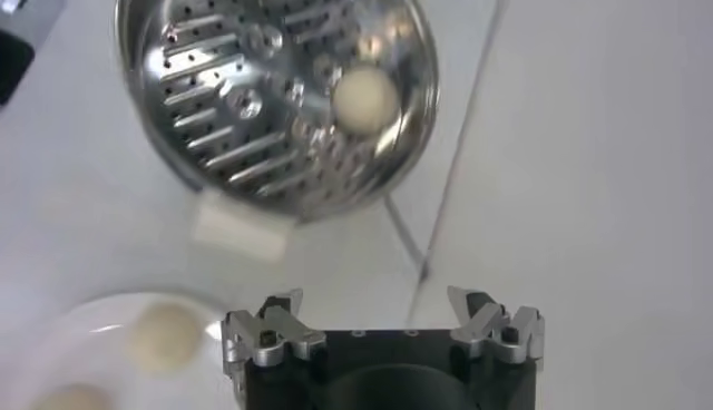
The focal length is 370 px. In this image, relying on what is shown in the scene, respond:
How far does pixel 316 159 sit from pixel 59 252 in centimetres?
32.0

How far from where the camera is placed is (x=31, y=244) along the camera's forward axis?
418 mm

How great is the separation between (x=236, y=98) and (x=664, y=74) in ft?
3.083

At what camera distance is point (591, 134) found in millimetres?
737

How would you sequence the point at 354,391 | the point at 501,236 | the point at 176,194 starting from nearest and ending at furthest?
the point at 354,391
the point at 176,194
the point at 501,236

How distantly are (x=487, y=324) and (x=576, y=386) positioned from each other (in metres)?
0.684

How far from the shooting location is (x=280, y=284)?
1.682ft

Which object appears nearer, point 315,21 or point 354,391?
point 354,391

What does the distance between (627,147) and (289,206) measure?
0.759m

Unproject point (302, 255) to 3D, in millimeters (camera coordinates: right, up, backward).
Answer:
(-83, -66, -528)

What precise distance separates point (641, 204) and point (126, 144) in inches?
36.89

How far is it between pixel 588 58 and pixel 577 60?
0.032 m

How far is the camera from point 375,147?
38.9 cm

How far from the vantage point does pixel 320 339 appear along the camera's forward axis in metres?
0.148

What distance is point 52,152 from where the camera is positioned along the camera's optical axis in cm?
43.3

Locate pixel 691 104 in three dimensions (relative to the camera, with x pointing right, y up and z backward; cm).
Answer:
(76.3, 24.2, -84.6)

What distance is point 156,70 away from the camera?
0.350 meters

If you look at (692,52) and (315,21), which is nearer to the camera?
(315,21)

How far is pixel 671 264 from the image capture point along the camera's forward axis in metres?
0.794

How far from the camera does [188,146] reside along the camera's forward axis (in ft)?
1.173

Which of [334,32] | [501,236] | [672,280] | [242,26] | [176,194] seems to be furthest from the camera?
[672,280]

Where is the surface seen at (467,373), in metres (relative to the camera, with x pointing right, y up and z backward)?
(0.041, -0.062, -0.140)

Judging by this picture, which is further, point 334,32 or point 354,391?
point 334,32
